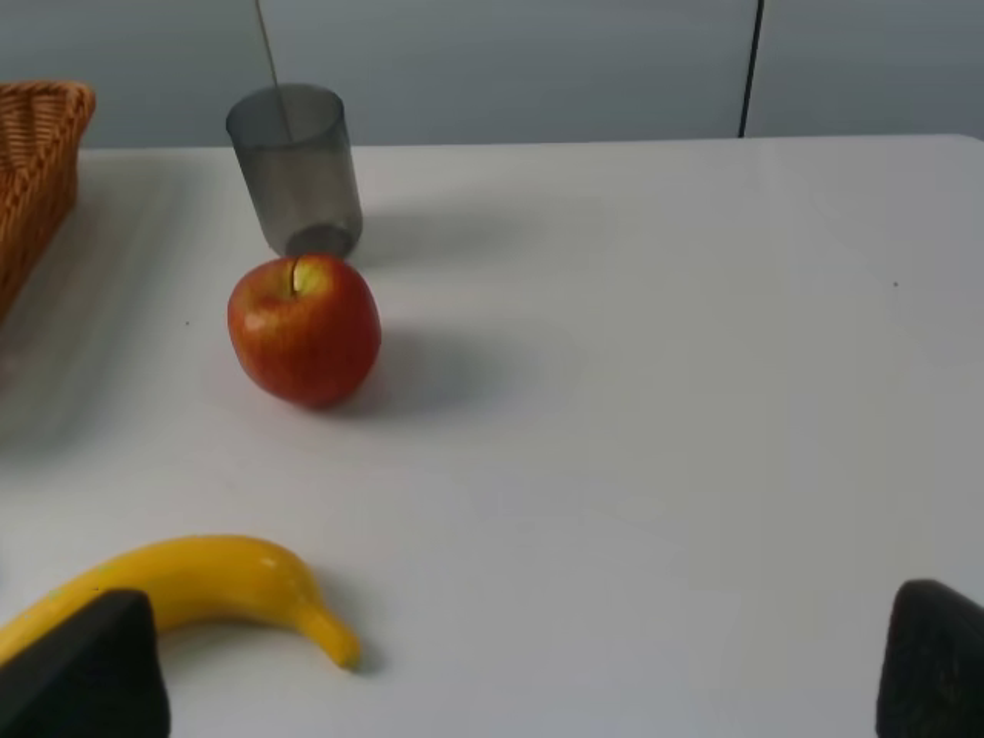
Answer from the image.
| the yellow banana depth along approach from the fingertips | 23.1 cm |
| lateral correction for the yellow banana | Left |
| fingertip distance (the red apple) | 35.9 cm |
